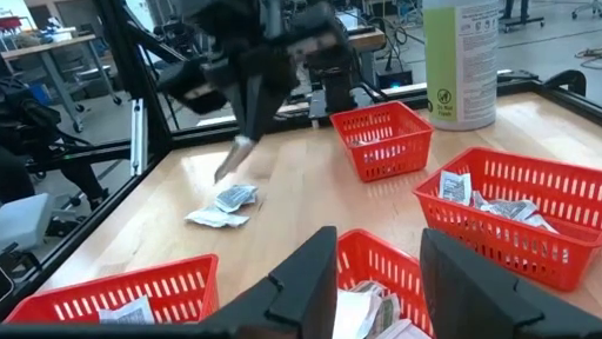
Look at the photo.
Question: Left or right: where is the red basket at x=582, y=195 relative to the jaws?
Answer: right

Question: Say whether the small white packet at x=454, y=183 is left of the gripper. Write 1 for yes and 0 for no.
Answer: 0

Question: How far ahead, along the approach direction, is the red basket at x=582, y=195 from the gripper fingers? Round it. Say it as you would aloud.
Answer: twenty-three centimetres

Question: Robot, how far forward along the gripper's pointing direction is the small white packet at x=454, y=183 from your fingertips? Round it. Say it as you would aloud.
Answer: twenty-four centimetres

